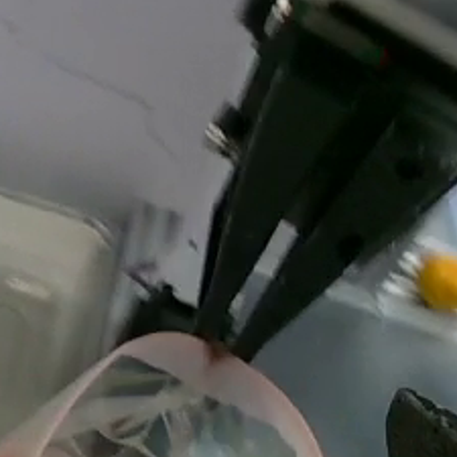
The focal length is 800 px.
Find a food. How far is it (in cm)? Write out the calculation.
Pixel: (453, 287)
Opposite edges: (450, 256), (450, 311)
Size in pixels = 311 − 256 = 55 px
Physical size ≈ 6.7 cm
Depth = focal length × physical size ÷ size in pixels = 800 × 6.7 ÷ 55 = 97.5 cm
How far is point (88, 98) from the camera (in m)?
0.865
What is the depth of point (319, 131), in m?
0.216
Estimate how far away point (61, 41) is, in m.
0.826
